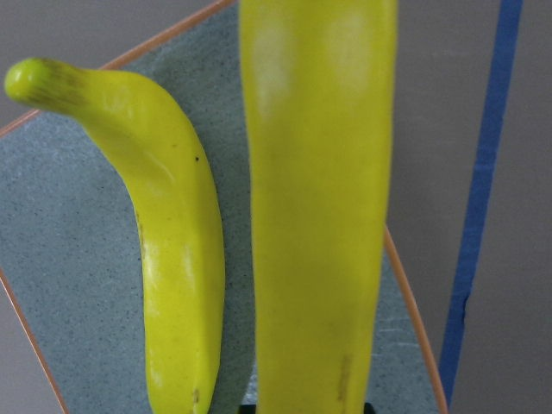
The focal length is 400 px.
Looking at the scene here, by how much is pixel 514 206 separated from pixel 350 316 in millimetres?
137

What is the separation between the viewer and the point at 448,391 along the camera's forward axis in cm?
23.8

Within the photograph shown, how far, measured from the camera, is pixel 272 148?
12.0cm

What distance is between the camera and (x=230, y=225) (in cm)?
21.6

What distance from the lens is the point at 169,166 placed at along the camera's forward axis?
0.173 m

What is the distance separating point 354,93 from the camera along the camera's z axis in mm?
111

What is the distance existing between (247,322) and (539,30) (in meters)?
0.211

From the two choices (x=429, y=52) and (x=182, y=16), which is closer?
(x=429, y=52)

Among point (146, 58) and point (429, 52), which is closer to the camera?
point (146, 58)

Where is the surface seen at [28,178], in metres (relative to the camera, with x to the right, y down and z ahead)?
(-0.135, -0.017, 0.218)

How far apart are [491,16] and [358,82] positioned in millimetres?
135

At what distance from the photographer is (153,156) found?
0.553ft

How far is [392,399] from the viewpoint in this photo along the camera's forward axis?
18.6cm

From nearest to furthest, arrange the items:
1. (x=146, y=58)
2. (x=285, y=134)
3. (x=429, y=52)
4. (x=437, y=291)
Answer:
(x=285, y=134), (x=146, y=58), (x=429, y=52), (x=437, y=291)

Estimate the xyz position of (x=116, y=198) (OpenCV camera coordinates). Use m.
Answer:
(-0.086, -0.005, 0.216)

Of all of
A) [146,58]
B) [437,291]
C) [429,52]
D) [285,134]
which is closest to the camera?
[285,134]

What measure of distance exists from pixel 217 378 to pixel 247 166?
0.403 feet

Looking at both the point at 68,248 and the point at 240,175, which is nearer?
the point at 240,175

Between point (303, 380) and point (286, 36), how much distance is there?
4.16 inches

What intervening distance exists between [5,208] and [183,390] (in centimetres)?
14.1

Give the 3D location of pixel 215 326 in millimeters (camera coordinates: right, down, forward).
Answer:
(-31, 60, 205)

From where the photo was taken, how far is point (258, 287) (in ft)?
0.433

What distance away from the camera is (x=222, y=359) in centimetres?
22.8
